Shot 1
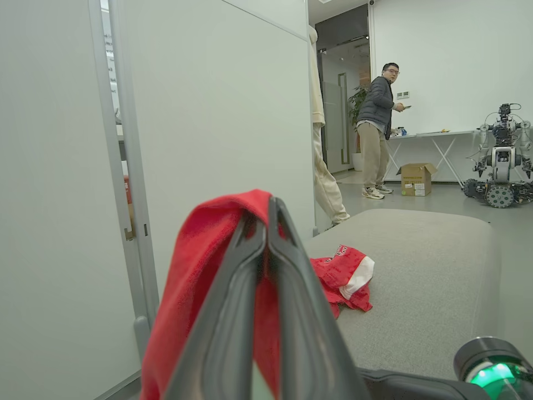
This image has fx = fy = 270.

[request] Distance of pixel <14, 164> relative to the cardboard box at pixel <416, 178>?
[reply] The real-world distance between the cardboard box at pixel <416, 178> and pixel <14, 164> is approximately 3.40 metres.
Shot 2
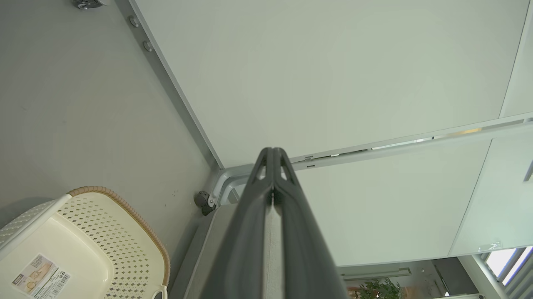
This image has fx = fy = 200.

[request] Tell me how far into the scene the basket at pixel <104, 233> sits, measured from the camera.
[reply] Along the camera's viewing axis, the basket at pixel <104, 233> is 0.43 metres out.
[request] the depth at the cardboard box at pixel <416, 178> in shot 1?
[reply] Seen from the camera, the cardboard box at pixel <416, 178> in shot 1 lies at a depth of 3.10 metres.
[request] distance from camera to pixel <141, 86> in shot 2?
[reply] The camera's distance to pixel <141, 86> in shot 2 comes out to 0.68 metres.
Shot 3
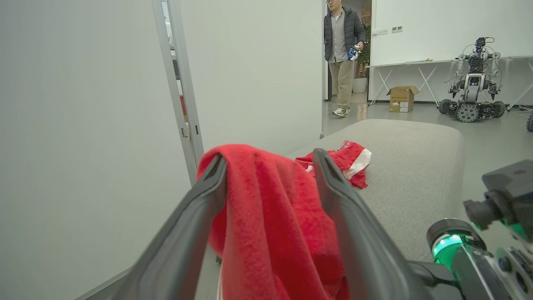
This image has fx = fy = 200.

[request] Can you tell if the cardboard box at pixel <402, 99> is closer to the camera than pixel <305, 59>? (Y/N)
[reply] N
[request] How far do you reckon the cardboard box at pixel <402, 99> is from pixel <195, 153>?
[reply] The 3D distance between the cardboard box at pixel <402, 99> and pixel <195, 153> comes to 3.14 metres.
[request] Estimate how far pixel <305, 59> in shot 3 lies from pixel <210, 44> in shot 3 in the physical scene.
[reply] The segment joining pixel <210, 44> in shot 3 and pixel <305, 59> in shot 3 has a length of 0.64 metres.
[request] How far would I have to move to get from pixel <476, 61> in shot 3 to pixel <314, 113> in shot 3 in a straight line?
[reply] A straight line from pixel <476, 61> in shot 3 to pixel <314, 113> in shot 3 would be 2.31 metres long.
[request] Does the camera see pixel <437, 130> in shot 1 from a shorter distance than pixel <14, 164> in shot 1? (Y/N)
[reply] N
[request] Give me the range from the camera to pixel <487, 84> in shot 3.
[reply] The scene depth at pixel <487, 84> in shot 3 is 2.10 metres.
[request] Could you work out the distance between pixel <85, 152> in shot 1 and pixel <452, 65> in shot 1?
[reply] The vector from pixel <85, 152> in shot 1 to pixel <452, 65> in shot 1 has a length of 3.75 metres.
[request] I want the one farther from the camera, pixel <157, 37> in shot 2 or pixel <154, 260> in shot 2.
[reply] When pixel <157, 37> in shot 2 and pixel <154, 260> in shot 2 are compared by camera distance, the farther is pixel <157, 37> in shot 2.
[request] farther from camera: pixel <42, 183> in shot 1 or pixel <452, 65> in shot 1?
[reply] Out of pixel <42, 183> in shot 1 and pixel <452, 65> in shot 1, the one further from the camera is pixel <452, 65> in shot 1.
